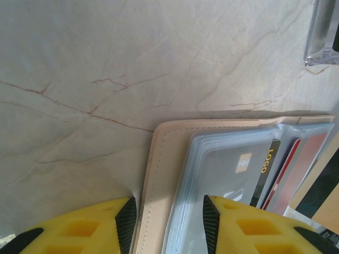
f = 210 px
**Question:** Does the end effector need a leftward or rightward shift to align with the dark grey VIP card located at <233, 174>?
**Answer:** Right.

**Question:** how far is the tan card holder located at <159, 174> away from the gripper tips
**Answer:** 16 mm.

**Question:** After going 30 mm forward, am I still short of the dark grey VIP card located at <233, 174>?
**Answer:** No.

